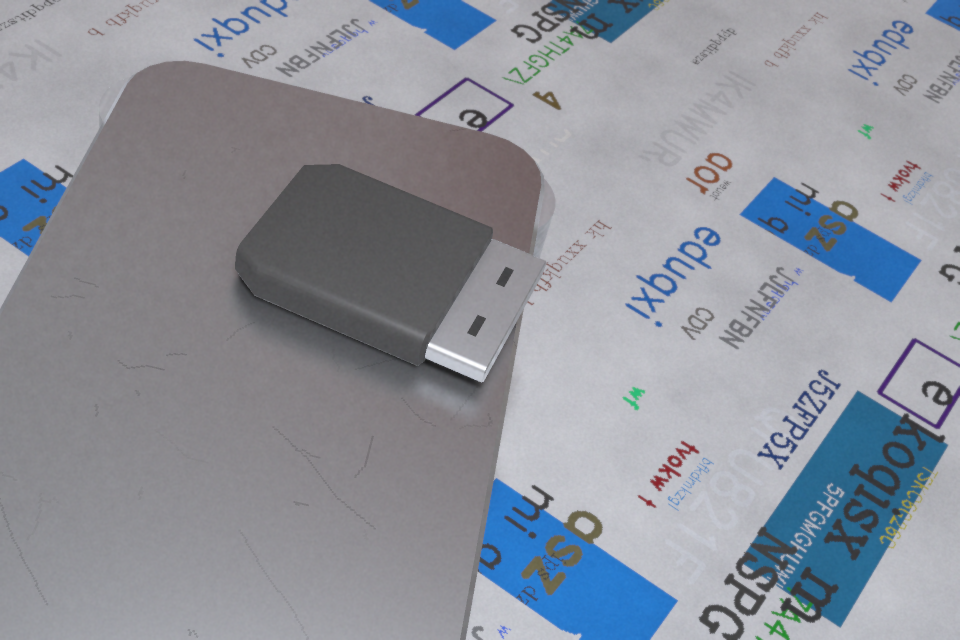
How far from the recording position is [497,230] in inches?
11.55

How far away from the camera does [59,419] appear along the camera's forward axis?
240mm

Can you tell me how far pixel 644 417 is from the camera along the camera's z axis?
1.609ft

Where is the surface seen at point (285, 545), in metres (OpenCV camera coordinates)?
(-0.032, 0.037, 0.231)

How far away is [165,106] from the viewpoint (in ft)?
0.98

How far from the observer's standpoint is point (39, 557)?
0.726ft

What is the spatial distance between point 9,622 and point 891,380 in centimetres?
38.6

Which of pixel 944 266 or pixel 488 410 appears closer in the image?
pixel 488 410

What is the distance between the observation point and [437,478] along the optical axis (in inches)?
9.71

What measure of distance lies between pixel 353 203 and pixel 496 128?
31.4 centimetres

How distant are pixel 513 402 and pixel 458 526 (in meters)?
0.24

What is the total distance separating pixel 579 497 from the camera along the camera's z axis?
0.46 meters

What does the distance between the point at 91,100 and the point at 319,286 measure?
322 millimetres

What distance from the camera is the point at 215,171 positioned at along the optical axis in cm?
28.9

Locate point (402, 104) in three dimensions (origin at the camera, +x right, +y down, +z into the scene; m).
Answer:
(-0.032, -0.089, 0.584)

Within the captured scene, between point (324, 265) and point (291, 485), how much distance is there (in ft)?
0.15

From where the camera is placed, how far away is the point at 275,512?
235 mm

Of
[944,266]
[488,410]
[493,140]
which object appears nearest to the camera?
[488,410]

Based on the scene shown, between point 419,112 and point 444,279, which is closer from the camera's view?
point 444,279

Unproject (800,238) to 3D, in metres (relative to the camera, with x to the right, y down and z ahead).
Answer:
(0.130, -0.033, 0.573)

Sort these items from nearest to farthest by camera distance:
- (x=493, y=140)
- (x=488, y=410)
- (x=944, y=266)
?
(x=488, y=410) → (x=493, y=140) → (x=944, y=266)

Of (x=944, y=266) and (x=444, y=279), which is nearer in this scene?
(x=444, y=279)
